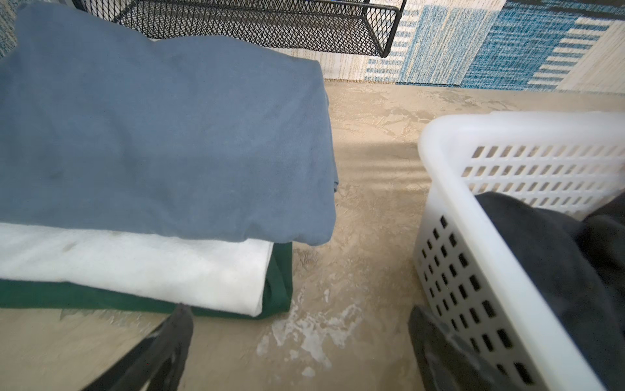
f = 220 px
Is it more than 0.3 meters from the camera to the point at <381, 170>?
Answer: no
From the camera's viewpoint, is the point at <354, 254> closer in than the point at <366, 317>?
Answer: no
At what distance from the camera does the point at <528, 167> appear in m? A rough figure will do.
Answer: ~0.15 meters
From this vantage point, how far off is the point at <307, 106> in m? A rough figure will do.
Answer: ~0.20 meters
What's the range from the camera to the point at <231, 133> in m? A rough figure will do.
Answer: ~0.17 meters
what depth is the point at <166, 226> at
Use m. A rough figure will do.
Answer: ~0.14 meters
